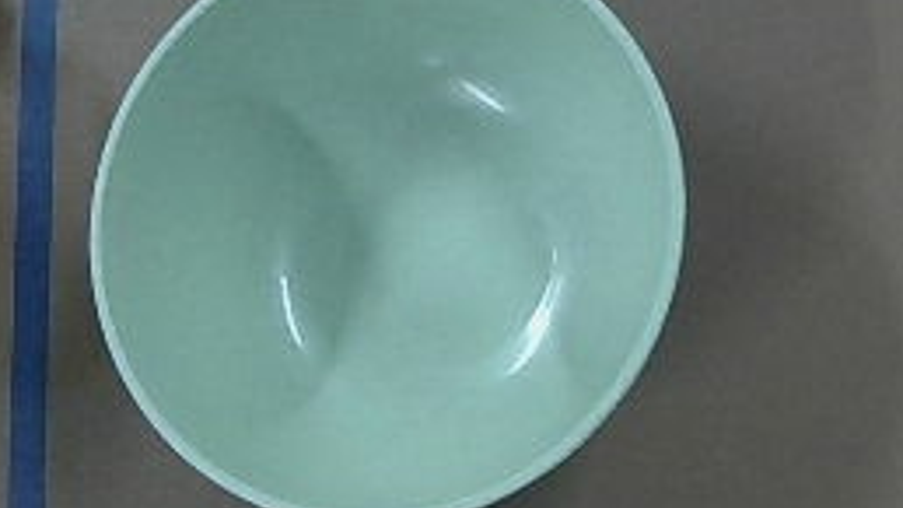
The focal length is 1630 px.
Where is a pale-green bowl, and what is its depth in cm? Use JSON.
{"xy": [390, 190], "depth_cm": 40.8}
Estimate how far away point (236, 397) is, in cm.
37.8
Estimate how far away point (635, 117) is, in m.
0.36
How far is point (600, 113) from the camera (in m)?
0.37
